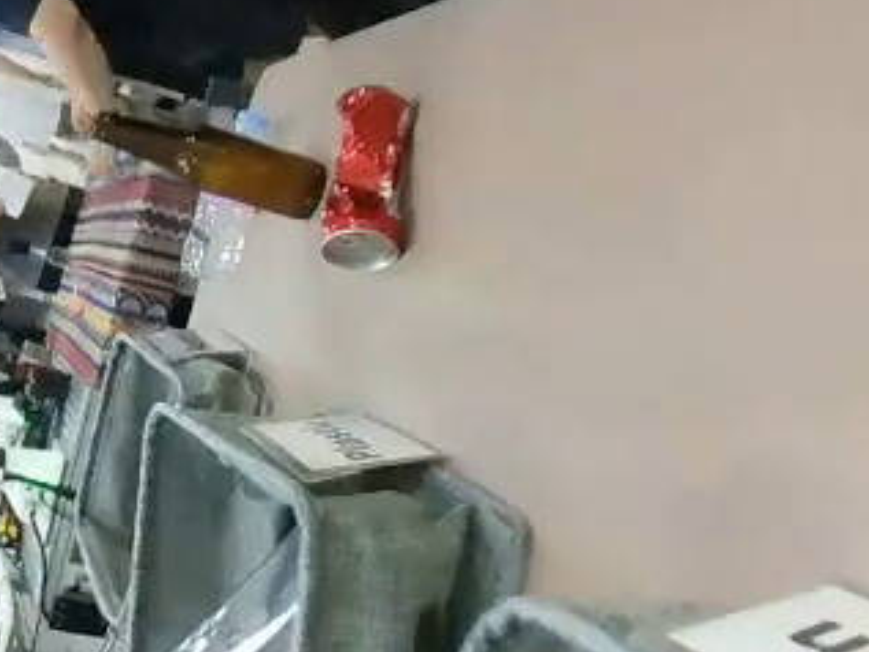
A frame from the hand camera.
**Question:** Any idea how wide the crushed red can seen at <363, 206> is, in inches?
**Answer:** 1.9in

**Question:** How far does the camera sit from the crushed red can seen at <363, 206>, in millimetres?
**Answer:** 618mm

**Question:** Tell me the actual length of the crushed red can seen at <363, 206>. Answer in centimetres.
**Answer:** 12.4cm

